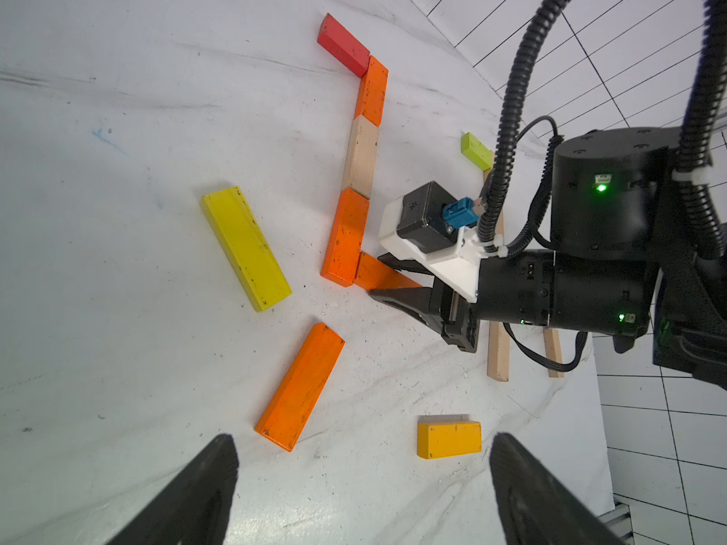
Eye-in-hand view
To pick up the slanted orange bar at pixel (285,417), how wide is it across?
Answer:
0.031 meters
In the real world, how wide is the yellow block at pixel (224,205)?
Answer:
0.030 meters
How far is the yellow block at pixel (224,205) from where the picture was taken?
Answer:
0.223 meters
